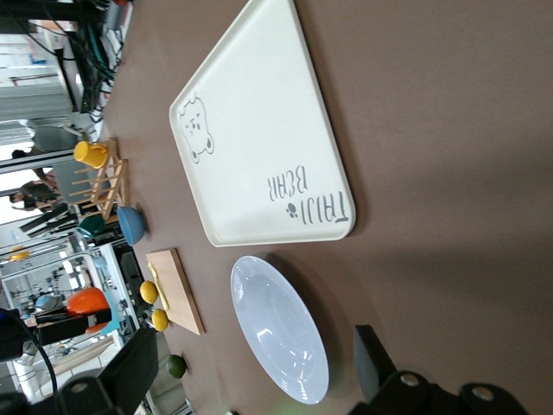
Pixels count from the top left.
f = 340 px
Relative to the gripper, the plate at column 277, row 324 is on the right.
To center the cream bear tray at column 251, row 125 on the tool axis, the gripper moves 2.2 centimeters to the left and 13.4 centimeters up.
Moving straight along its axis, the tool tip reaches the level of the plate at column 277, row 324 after 32.6 centimeters.
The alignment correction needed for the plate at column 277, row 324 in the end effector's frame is 1.3 centimeters to the right and 15.4 centimeters down.
